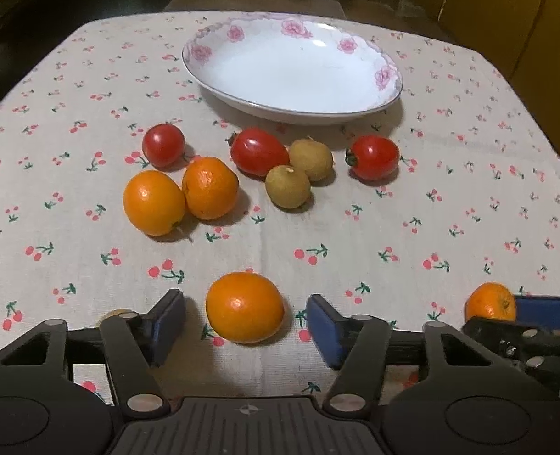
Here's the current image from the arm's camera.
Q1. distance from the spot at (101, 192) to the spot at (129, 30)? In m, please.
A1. 0.276

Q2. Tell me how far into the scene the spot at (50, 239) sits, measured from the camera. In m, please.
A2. 0.174

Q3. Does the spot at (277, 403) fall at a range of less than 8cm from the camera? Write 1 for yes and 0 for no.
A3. 1

